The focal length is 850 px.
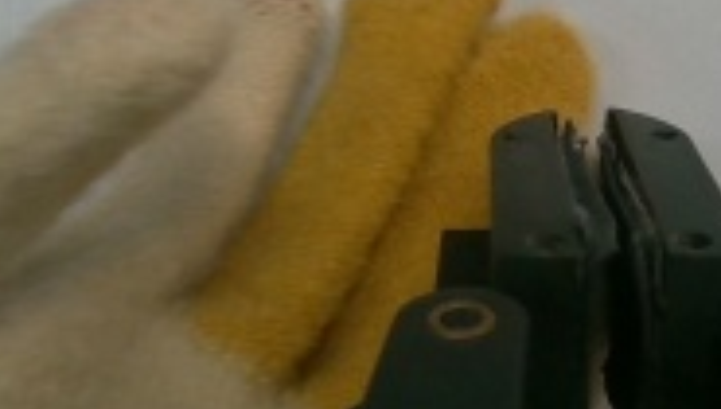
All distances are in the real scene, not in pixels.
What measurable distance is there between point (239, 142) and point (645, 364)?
60 millimetres

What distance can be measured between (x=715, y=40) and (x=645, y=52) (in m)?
0.011

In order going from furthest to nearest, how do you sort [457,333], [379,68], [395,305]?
[379,68]
[395,305]
[457,333]

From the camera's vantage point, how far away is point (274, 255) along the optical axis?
103mm

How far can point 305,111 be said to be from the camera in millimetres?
124

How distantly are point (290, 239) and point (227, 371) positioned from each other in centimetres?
1.6

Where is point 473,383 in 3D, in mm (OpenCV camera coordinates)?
(8, 13, 63)

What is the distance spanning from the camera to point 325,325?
0.101m

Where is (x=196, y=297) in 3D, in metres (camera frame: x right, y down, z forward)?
(-0.018, 0.011, 0.105)

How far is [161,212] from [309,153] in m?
0.019

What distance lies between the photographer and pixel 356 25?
5.36 inches

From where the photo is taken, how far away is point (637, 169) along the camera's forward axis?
0.083m

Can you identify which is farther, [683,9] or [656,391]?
[683,9]

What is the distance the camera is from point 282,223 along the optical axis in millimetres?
106

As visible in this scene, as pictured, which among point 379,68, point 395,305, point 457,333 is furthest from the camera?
point 379,68

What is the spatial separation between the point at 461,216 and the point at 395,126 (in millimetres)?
15

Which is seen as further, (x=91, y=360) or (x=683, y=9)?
(x=683, y=9)

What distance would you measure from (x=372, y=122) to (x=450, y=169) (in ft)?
0.039

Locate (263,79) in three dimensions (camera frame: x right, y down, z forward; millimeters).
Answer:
(-13, -17, 118)

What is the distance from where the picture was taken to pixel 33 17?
0.509ft

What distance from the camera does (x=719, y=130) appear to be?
0.385ft

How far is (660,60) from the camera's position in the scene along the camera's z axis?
4.88 inches

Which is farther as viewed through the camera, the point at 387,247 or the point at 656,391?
the point at 387,247
